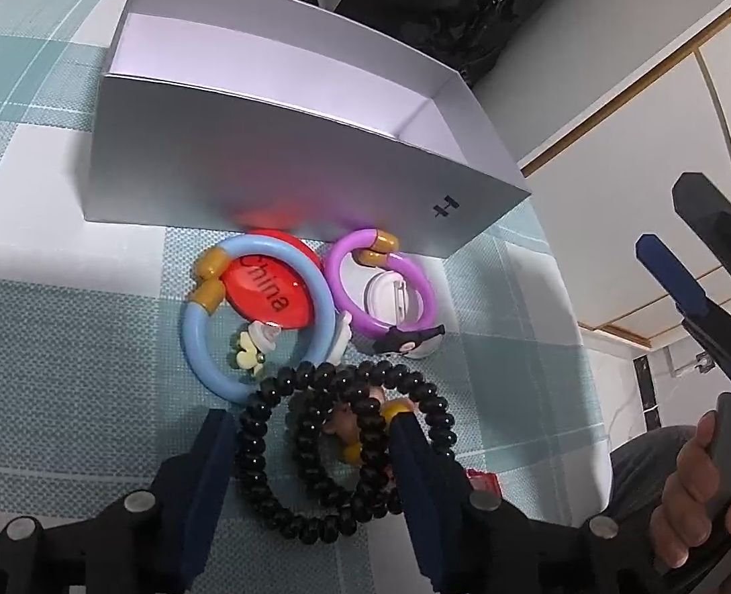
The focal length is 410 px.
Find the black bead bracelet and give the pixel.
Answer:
[344,456]

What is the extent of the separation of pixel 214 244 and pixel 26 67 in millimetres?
140

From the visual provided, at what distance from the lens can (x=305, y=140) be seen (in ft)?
0.393

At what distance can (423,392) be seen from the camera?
0.128 meters

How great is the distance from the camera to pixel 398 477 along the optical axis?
4.03 inches

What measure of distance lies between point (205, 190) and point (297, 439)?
8.7cm

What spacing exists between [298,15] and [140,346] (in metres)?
0.163

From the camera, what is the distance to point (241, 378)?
0.428ft

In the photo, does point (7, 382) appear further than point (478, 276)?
No

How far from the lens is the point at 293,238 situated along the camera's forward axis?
0.528 feet

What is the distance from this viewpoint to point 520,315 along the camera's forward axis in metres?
0.247

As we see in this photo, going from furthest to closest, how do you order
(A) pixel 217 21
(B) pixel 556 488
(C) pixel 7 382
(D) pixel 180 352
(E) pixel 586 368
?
(E) pixel 586 368
(B) pixel 556 488
(A) pixel 217 21
(D) pixel 180 352
(C) pixel 7 382

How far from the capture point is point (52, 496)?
7.8cm

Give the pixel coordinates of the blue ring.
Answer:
(257, 321)

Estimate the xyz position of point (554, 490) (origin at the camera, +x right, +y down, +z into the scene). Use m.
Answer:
(0.111, 0.106, 0.199)

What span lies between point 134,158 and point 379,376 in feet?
0.336

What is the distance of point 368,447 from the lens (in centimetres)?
12.0

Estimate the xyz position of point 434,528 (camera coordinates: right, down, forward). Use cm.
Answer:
(1.5, 4.6, 7.4)

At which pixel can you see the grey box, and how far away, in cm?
(284, 167), 12.9 cm

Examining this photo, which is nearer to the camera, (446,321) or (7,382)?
(7,382)
